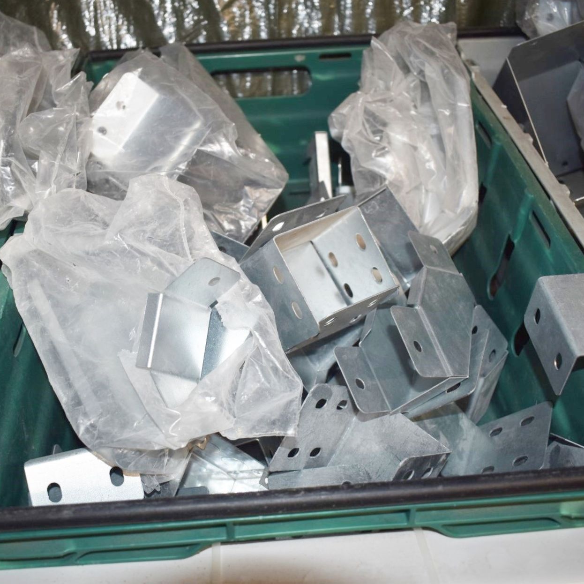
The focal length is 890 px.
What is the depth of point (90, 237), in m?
0.577
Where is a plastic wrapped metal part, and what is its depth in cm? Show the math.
Location: (105, 320)
Edge pixels: (43, 202), (229, 437)
Size in pixels = sqrt((229 - 43)**2 + (437 - 202)**2) = 300 px
Real size ~ 18.7 cm
Distance = focal length * real size / size in pixels = 890 * 18.7 / 300 = 55.5 cm
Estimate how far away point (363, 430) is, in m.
0.592
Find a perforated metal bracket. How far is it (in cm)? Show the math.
Location: (357, 440)
Edge pixels: (285, 438), (447, 454)
Size in pixels = sqrt((447 - 285)**2 + (454 - 438)**2) = 163 px
Real size ~ 10.6 cm
Distance = focal length * real size / size in pixels = 890 * 10.6 / 163 = 57.9 cm
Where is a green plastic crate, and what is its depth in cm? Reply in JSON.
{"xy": [453, 508], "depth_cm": 48.1}
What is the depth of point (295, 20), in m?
0.852
